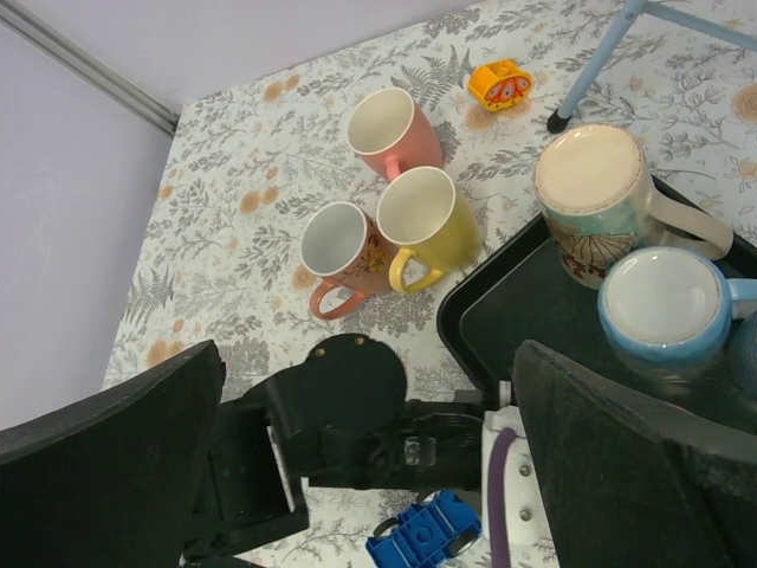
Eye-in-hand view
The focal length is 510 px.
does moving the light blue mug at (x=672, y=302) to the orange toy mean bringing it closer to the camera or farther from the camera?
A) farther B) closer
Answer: A
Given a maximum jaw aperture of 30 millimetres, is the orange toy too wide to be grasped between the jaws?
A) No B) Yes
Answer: B
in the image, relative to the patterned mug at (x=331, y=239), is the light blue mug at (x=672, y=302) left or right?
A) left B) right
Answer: B
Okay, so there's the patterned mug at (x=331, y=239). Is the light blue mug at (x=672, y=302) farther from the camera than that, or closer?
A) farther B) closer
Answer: B
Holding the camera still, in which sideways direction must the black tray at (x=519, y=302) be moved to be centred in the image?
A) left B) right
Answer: A
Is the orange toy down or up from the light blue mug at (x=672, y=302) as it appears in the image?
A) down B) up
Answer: B
